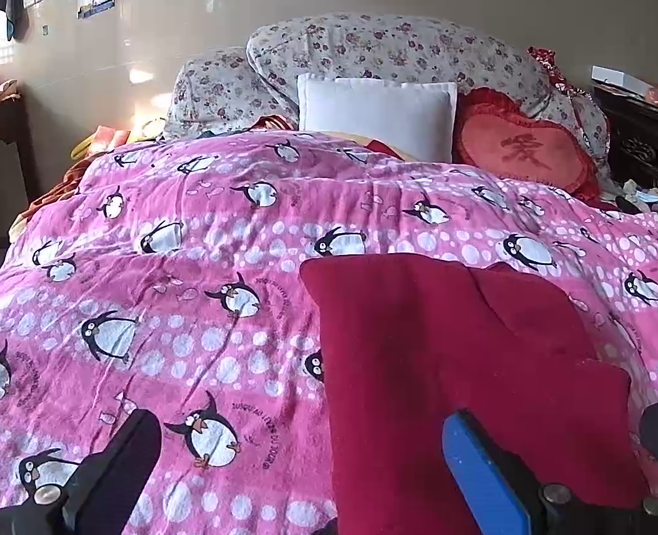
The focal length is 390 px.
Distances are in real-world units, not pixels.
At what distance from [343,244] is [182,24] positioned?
127.7 cm

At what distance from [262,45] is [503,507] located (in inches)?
45.23

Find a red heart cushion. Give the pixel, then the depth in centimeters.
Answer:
(518, 154), 84.6 centimeters

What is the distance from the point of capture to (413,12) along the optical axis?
1088 millimetres

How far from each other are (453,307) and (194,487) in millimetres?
195

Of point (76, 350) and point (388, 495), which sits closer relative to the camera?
point (388, 495)

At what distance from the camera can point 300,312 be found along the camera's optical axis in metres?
0.327

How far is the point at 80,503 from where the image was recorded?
2.19 inches

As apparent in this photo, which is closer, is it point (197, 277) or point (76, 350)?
point (76, 350)

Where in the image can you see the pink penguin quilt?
[193, 323]

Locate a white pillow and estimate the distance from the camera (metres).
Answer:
[373,116], 0.858 metres

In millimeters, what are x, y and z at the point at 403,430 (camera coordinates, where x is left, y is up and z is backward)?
(-37, -79, -174)

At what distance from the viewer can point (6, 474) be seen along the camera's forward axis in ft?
0.509

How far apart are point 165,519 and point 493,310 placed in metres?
0.235

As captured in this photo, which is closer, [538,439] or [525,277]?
[538,439]

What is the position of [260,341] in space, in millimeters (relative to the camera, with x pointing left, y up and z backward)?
(53, -58, -296)

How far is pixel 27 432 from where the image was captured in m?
0.187

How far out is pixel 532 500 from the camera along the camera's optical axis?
65mm

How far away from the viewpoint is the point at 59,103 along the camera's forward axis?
1.280m

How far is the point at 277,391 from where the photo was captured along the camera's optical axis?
25.4 centimetres

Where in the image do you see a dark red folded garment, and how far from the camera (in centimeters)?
(462, 374), 20.0 centimeters
